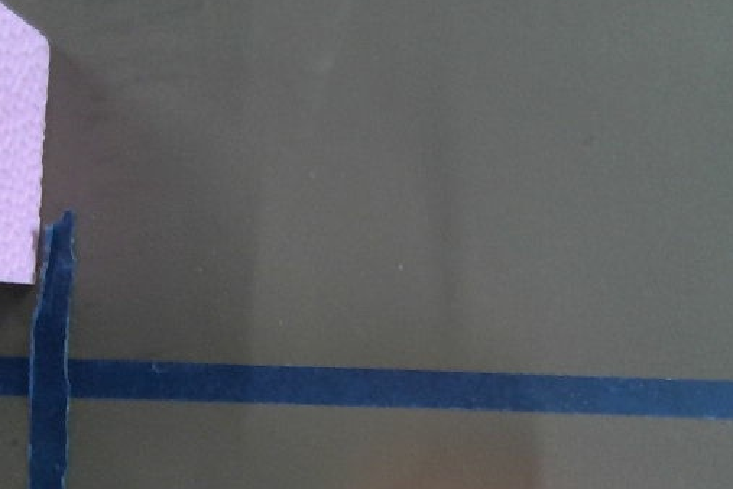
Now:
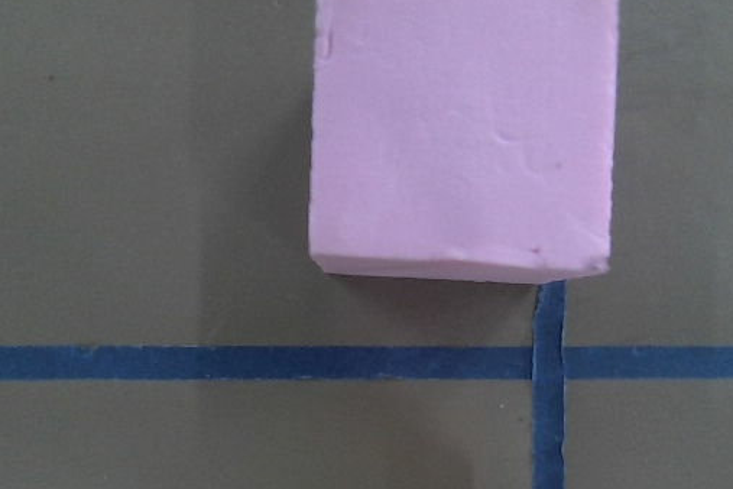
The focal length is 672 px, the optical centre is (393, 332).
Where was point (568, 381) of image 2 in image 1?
[74, 399]
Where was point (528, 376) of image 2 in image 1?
[25, 392]
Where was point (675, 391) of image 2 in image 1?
[204, 416]
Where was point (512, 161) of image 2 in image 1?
out of view
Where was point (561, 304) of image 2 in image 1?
[67, 308]
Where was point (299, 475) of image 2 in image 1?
out of view
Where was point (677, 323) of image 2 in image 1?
[208, 336]
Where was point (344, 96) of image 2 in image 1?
out of view
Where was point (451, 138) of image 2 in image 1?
out of view
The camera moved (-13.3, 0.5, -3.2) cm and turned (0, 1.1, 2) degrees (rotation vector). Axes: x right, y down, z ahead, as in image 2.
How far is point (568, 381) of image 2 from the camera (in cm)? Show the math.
Same point in image 1: (74, 399)
Lens distortion: small
Without the rotation = (74, 399) rotated by (0, -1.1, -2) degrees = (61, 411)
Shift in x = 61 - 568 = -507 px
Pixels from centre = 61 - 393 = -332 px
Depth = (focal length * move right - pixels from centre * move ahead) / shift = (672 * (-13.3) - (-332) * (-3.2)) / (-507) = (-8937.6 - 1062.4) / (-507) = -10000 / (-507) = 19.7 cm
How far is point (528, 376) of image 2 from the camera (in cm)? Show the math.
Same point in image 1: (25, 392)
Lens distortion: small
Without the rotation = (25, 392) rotated by (0, -1.1, -2) degrees = (10, 406)
Shift in x = 10 - 528 = -518 px
Pixels from centre = 10 - 393 = -383 px
Depth = (focal length * move right - pixels from centre * move ahead) / shift = (672 * (-13.3) - (-383) * (-3.2)) / (-518) = (-8937.6 - 1225.6) / (-518) = -10163.2 / (-518) = 19.6 cm
